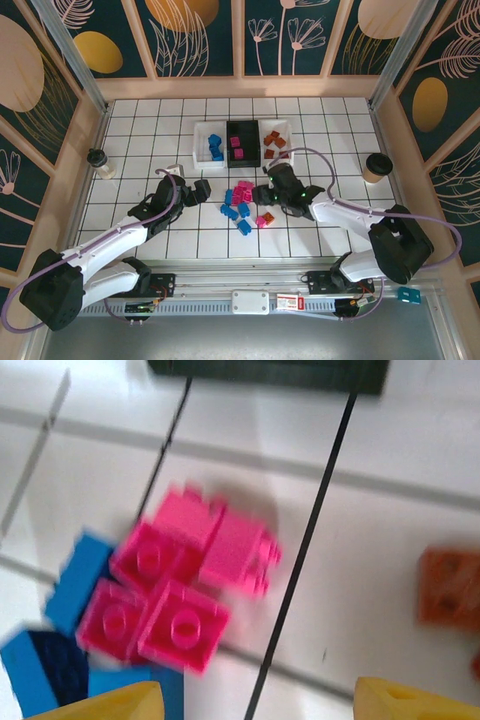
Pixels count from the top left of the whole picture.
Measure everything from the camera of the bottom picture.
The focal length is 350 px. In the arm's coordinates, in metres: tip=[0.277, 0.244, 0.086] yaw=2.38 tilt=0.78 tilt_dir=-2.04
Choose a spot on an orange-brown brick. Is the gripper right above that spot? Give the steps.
Orange-brown brick: at (466, 586)
Going straight down, the gripper lands at: (297, 684)
Gap right in the picture ≈ 0.070 m
Gap up in the picture ≈ 0.037 m
Picture right, in the arm's axes = (cos(yaw), sin(yaw)) = (cos(2.38), sin(2.38)) = (-0.724, 0.690)
Picture up, in the arm's axes = (-sin(yaw), cos(yaw)) = (-0.690, -0.724)
Move = gap right · picture right + gap up · picture up = 0.070 · (-0.724, 0.690) + 0.037 · (-0.690, -0.724) = (-0.076, 0.022) m
New position = tip + move = (0.277, 0.244) + (-0.076, 0.022) = (0.201, 0.266) m
Distance to move = √((-0.076)² + 0.022²) = 0.079 m
Lined up (within 0.02 m)? 0.079 ≥ 0.02, so no
